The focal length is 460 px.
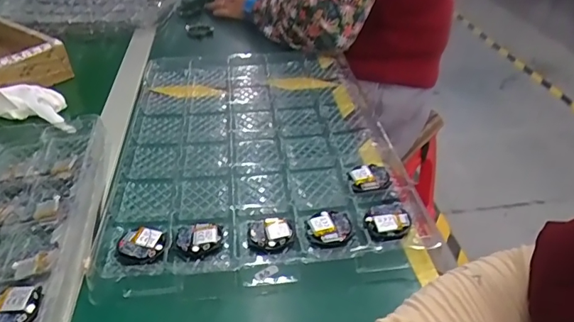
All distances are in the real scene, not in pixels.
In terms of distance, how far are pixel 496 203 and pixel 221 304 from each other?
1.51 m

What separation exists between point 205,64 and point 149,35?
219 millimetres

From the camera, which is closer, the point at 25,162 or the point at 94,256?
the point at 94,256

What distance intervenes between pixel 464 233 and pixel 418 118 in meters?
0.69

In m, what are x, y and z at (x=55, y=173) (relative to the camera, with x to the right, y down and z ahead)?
(-0.251, 0.013, 0.504)

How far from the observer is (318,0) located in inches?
28.25

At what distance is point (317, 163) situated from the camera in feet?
1.70

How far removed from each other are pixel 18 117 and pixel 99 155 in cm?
19.7

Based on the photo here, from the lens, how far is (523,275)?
29.3 cm

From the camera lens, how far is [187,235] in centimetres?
42.3

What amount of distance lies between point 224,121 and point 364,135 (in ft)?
0.58

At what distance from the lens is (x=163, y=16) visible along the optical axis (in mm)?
848

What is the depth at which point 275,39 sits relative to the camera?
2.604 ft

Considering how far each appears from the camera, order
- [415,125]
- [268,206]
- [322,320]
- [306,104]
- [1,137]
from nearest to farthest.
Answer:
[322,320] → [268,206] → [1,137] → [306,104] → [415,125]

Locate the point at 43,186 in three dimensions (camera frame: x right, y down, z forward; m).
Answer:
(-0.250, 0.026, 0.478)

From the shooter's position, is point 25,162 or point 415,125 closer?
point 25,162

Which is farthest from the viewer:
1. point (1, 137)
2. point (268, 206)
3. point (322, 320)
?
point (1, 137)

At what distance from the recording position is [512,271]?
296 mm

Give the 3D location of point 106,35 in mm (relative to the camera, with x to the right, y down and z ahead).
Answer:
(-344, -241, 886)

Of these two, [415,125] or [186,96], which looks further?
[415,125]

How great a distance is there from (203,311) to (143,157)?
0.752 feet

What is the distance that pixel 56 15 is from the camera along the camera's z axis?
900 mm

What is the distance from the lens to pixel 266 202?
472 millimetres
